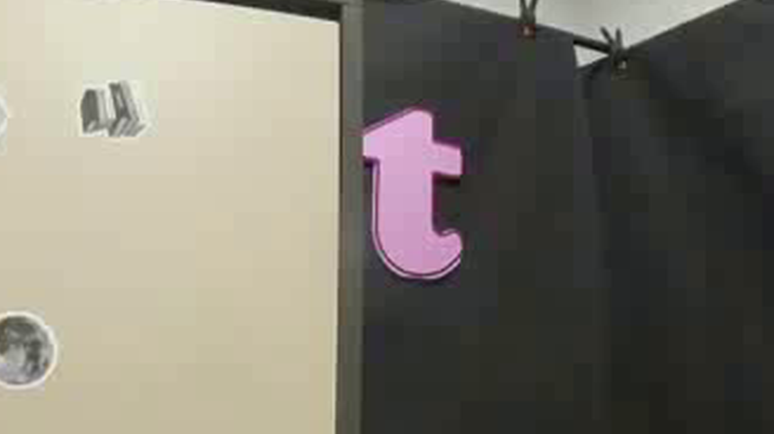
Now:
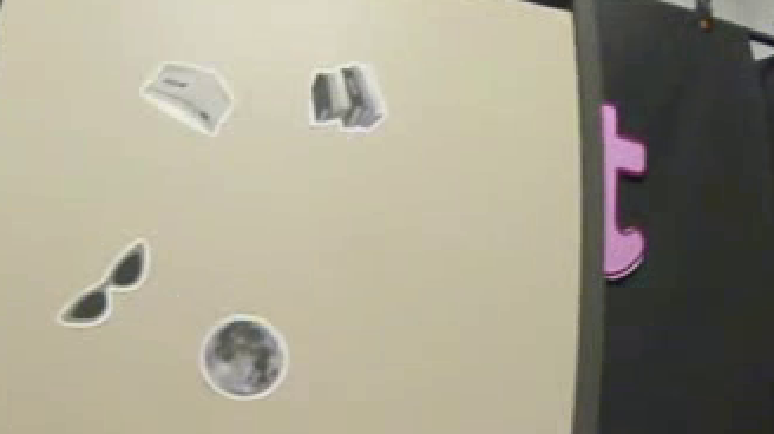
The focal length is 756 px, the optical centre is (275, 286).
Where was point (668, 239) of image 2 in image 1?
[487, 239]
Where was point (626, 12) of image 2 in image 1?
[438, 22]
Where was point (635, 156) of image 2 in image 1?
[452, 160]
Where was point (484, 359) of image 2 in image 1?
[244, 348]
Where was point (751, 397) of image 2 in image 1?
[578, 387]
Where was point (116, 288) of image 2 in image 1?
out of view
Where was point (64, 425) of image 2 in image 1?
out of view
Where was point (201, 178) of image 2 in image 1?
out of view
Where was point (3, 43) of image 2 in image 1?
out of view
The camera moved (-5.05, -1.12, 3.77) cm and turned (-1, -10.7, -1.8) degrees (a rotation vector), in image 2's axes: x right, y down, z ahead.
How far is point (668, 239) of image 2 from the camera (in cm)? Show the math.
Match in image 1: (487, 239)
Lens distortion: too large to triangulate
Estimated depth ≈ 102.3 cm
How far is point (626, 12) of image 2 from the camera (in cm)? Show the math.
Match in image 1: (438, 22)
Lens distortion: too large to triangulate
Estimated depth ≈ 107.5 cm
